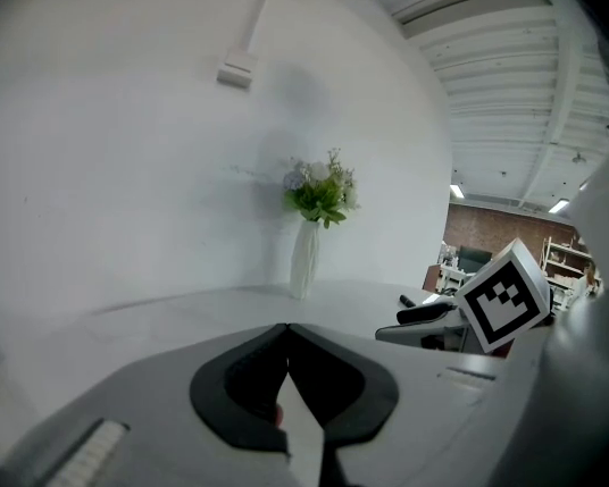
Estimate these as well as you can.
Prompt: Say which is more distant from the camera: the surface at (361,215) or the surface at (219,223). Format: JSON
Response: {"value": "surface at (361,215)"}

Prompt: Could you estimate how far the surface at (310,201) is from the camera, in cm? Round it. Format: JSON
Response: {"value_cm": 40}

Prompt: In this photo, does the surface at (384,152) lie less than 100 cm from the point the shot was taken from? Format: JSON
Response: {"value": true}

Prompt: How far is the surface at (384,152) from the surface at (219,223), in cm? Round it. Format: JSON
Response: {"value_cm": 73}

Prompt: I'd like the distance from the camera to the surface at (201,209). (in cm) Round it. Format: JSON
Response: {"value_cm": 35}

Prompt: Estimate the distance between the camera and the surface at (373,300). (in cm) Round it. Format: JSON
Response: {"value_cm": 52}

